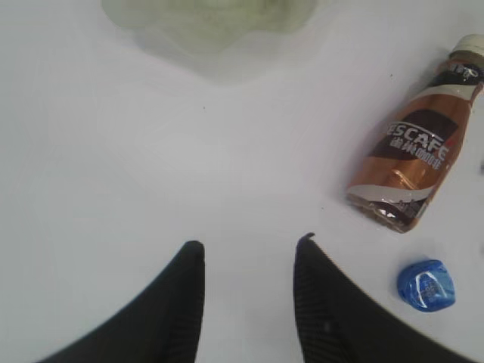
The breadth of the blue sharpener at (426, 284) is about 4.2 centimeters.
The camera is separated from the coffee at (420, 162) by 26.7 centimeters.
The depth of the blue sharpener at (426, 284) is 30.0 centimeters.
